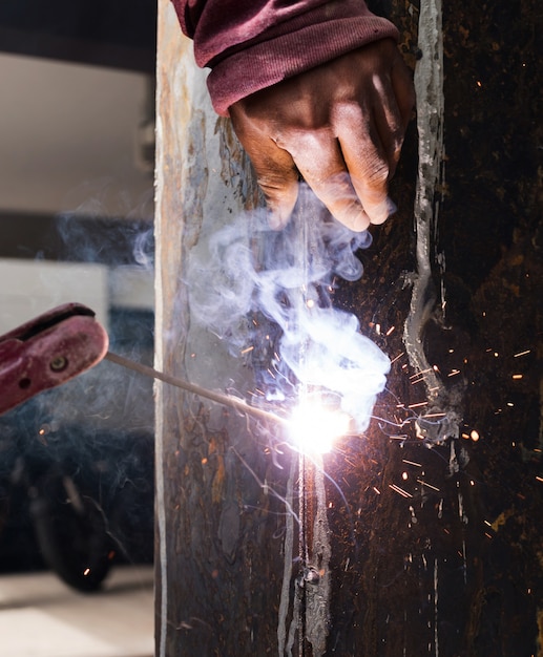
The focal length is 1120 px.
Distance of the welding rod from the lens?
a) 12.0 inches
b) 26.1 inches
c) 2.6 inches
d) 5.6 inches
=> b
